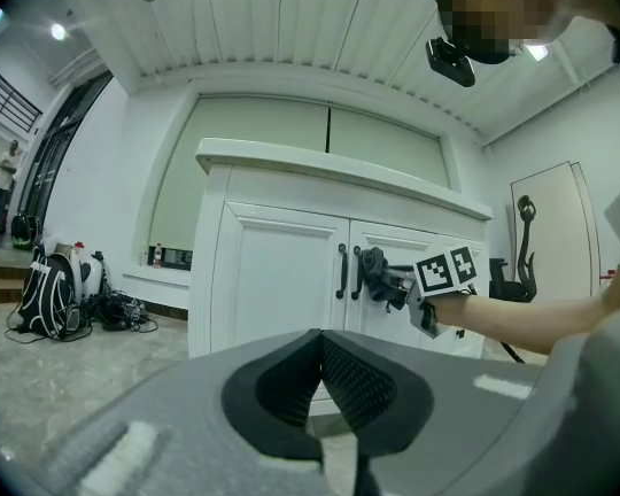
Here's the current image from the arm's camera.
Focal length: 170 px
Input: Tell me how far into the scene pixel (361, 233) sits, measured from the camera. I need it in centimetres. Round it.
Output: 40
Input: how far away is the wad at (381, 279) from the camera in this shot
I need it in centimetres. Round it.
Output: 35
Input: Measure the straight-line distance from pixel (245, 122) to the wad at (381, 279). I need it in centimetres. Round it.
Output: 210
Input: Can you tell how much farther the camera is from pixel (305, 175) than from pixel (397, 296) in centimetres? Round it.
Output: 6
Input: Estimate how far from the lens pixel (245, 122) is. I need it in centimetres. Round it.
Output: 160
